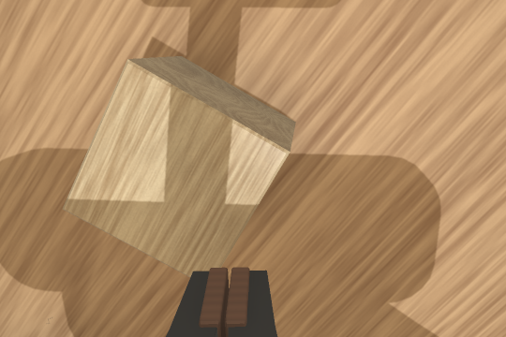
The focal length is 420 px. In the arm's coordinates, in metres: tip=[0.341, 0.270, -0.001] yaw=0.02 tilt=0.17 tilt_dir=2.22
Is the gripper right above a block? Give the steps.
Block: at (179, 163)
Going straight down, the gripper lands at: (264, 195)
Error right in the picture ≈ -0.022 m
Error up in the picture ≈ 0.033 m
Picture right, in the arm's axes = (cos(yaw), sin(yaw)) = (cos(0.02), sin(0.02)) = (1.000, 0.020)
Picture up, in the arm's axes = (-sin(yaw), cos(yaw)) = (-0.020, 1.000)
Move = error right × picture right + error up × picture up = -0.022 × (1.000, 0.020) + 0.033 × (-0.020, 1.000) = (-0.023, 0.033) m
New position = tip + move = (0.341, 0.270) + (-0.023, 0.033) = (0.318, 0.303) m
Distance to move = √((-0.023)² + 0.033²) = 0.040 m
Lined up (within 0.02 m)? 0.040 ≥ 0.02, so no
